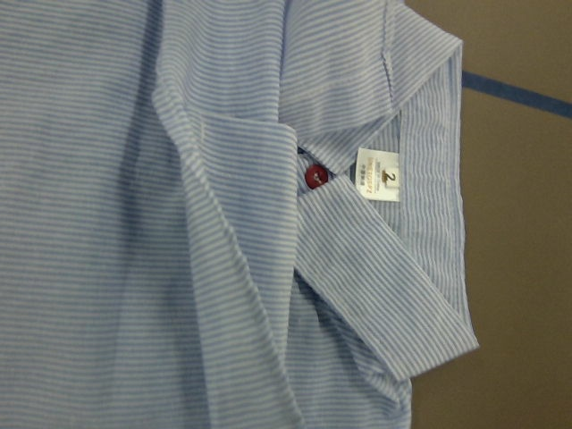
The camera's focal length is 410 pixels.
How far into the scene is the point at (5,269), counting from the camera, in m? 0.167 meters
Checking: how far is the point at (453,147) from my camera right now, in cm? 22.8 centimeters
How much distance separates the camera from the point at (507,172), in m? 0.237 meters
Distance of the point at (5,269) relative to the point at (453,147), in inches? 8.8 inches
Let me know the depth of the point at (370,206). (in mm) 199 millimeters
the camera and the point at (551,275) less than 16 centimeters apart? no
